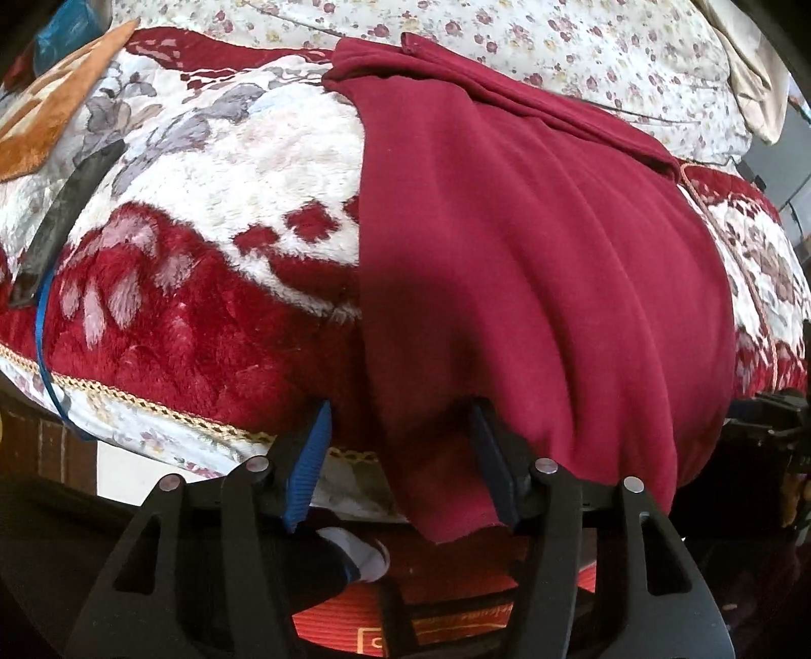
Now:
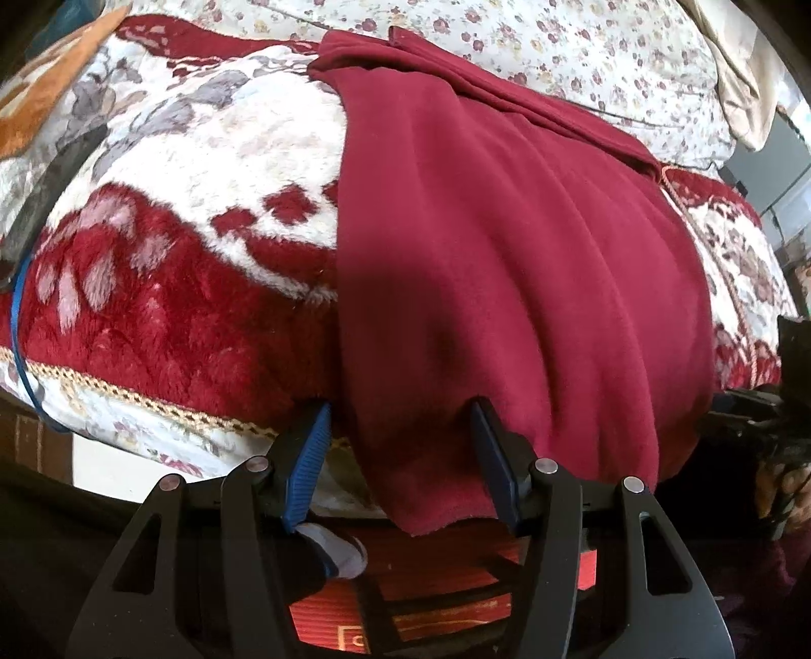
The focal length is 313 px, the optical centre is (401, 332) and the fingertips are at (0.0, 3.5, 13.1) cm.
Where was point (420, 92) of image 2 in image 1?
[437, 100]
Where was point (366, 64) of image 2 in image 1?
[381, 73]
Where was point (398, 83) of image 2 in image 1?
[414, 92]
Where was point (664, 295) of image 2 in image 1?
[686, 299]
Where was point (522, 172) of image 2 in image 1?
[541, 180]
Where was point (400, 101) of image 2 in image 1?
[417, 111]
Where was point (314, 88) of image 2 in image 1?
[330, 99]
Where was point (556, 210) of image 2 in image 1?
[579, 220]
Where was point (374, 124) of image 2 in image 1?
[392, 136]
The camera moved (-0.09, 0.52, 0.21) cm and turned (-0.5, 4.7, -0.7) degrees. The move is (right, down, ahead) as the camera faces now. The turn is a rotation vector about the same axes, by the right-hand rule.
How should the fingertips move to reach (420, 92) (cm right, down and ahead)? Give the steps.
In image 1: (437, 100)
Lens distortion: too large to triangulate
Depth by eye ~ 16.6 cm
Right of the camera ~ 1.3 cm
Down from the camera ~ -16.3 cm
From the fingertips = (right, down, depth) - fingertips = (1.3, -16.3, 16.6) - (0.0, 3.5, 13.1) = (1.3, -19.8, 3.5) cm
Would closing now pinch that exact spot? no
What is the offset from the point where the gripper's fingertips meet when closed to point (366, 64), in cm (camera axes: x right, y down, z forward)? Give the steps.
In image 1: (381, 73)
Lens distortion: too large to triangulate
Depth by eye ~ 17.9 cm
Right of the camera ~ -2.8 cm
Down from the camera ~ -21.3 cm
From the fingertips = (right, down, depth) - fingertips = (-2.8, -21.3, 17.9) - (0.0, 3.5, 13.1) = (-2.8, -24.8, 4.8) cm
Would closing now pinch that exact spot? no
